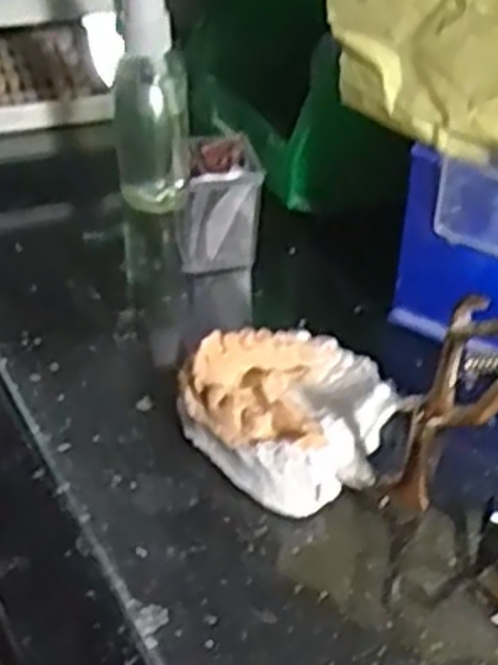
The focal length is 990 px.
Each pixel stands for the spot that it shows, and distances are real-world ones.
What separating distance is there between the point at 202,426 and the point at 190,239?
112mm

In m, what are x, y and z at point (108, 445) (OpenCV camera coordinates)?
(-0.053, 0.043, 0.377)

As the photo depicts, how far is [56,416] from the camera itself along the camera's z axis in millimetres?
388

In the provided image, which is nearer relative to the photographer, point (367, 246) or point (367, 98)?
point (367, 98)

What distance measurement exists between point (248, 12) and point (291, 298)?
160mm

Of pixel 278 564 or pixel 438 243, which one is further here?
pixel 438 243

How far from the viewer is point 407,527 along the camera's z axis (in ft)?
1.146

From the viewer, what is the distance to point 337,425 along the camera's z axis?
362mm

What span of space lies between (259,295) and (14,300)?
0.386 feet

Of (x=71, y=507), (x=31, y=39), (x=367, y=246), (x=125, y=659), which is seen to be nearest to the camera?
(x=125, y=659)

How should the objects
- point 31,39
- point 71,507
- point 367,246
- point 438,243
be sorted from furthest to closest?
point 31,39 > point 367,246 > point 438,243 > point 71,507

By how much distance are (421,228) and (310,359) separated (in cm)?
7.0

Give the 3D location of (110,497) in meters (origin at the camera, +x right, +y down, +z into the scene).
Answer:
(-0.050, 0.059, 0.357)

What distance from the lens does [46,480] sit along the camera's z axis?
0.367 m

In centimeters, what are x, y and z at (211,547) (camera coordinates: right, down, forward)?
(-1.3, 7.4, 34.1)

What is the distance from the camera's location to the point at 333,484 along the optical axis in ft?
1.155

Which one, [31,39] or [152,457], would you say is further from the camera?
[31,39]

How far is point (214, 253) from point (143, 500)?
13.7 centimetres

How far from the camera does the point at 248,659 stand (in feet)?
1.021

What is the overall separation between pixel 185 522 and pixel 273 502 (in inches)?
1.24

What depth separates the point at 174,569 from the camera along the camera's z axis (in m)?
0.335

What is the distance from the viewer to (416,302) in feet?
1.371

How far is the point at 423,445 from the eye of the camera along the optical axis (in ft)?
1.080
